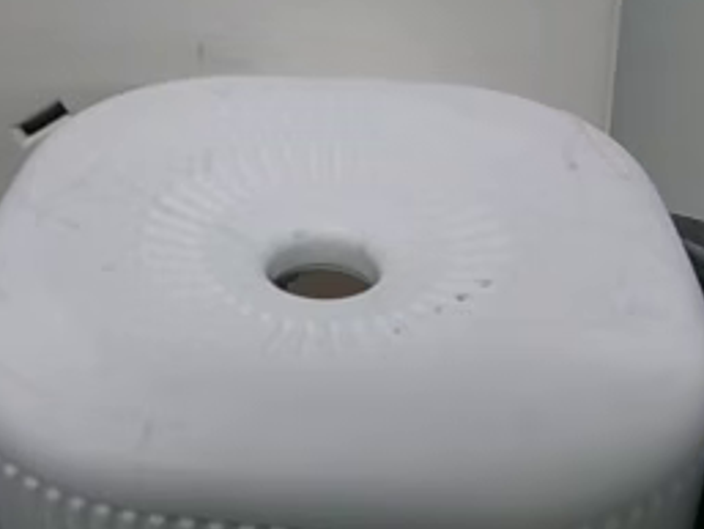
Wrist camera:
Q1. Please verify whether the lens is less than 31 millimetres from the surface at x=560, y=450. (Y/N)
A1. N

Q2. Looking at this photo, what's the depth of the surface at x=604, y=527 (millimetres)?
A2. About 69 millimetres.

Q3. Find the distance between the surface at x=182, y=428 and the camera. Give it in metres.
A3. Somewhere near 0.066 metres.

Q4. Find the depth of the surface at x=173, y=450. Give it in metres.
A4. Maybe 0.065 metres.

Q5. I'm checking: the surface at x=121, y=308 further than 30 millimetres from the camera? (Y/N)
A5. Y

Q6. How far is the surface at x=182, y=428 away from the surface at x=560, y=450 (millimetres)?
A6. Roughly 23 millimetres.

